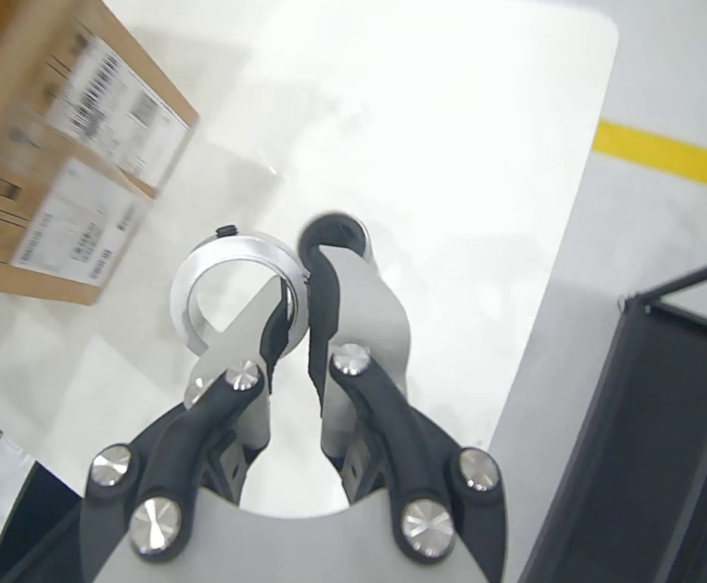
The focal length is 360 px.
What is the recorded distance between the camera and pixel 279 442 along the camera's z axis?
295 millimetres

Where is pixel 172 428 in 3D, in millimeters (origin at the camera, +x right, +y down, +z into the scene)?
(-39, 29, 71)

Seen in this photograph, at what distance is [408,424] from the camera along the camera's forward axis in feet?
0.252

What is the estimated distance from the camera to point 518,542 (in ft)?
2.515

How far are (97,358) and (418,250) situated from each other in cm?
33.0

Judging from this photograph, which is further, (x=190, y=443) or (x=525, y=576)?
(x=525, y=576)

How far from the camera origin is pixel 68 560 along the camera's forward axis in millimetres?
518

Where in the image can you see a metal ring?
[236, 245]

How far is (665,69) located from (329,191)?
3.709 feet

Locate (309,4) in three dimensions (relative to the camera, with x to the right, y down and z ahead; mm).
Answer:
(-47, -305, 359)

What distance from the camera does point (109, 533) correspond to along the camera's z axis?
0.058 metres

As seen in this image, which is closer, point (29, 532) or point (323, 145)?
point (323, 145)

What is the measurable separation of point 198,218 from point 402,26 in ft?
0.907

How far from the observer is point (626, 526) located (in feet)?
2.329

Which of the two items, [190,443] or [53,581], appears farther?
[53,581]

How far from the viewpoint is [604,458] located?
2.430 feet

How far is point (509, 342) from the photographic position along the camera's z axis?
0.932ft

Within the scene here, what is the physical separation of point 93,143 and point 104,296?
15.9cm
